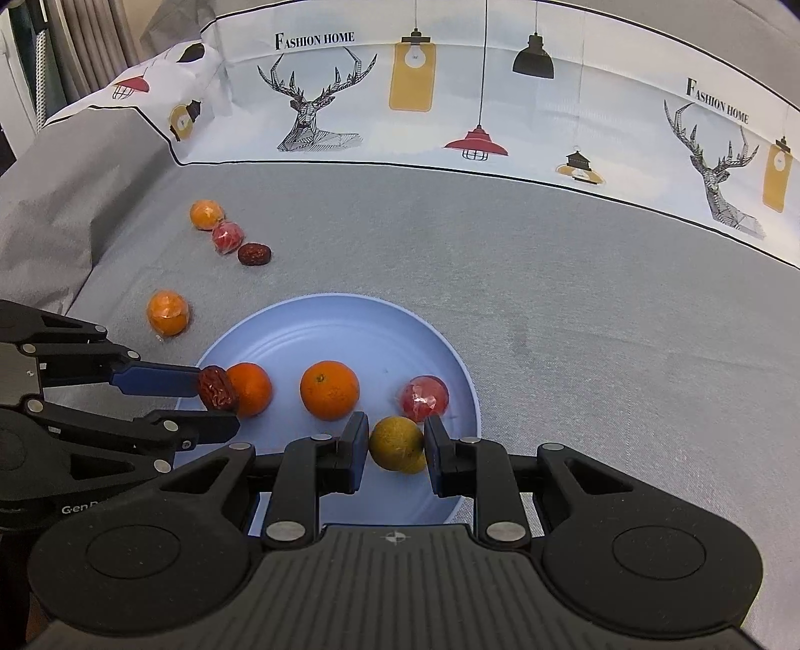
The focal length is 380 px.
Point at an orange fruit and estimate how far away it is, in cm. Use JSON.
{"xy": [329, 384], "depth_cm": 22.3}
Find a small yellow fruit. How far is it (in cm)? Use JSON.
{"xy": [395, 441], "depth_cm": 13.7}
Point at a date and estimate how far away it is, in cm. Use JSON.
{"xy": [218, 393], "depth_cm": 18.4}
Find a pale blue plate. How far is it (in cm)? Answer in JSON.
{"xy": [384, 341], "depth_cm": 26.7}
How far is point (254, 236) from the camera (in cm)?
36.0
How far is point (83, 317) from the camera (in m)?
0.310
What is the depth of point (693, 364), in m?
0.244
